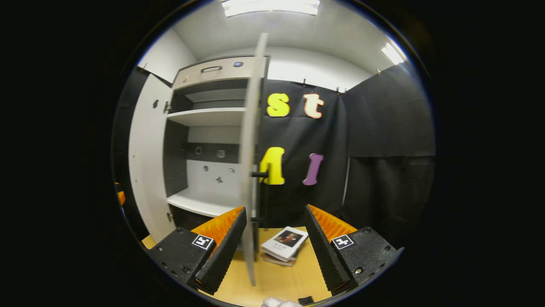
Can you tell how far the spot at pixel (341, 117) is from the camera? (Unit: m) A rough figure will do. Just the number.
0.98

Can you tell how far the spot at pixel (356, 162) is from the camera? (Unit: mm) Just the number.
936

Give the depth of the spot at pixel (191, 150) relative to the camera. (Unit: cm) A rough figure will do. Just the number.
70

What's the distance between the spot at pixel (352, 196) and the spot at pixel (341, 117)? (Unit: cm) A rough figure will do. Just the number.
82

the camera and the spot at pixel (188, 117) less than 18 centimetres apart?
no

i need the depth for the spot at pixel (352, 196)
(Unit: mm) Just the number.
931

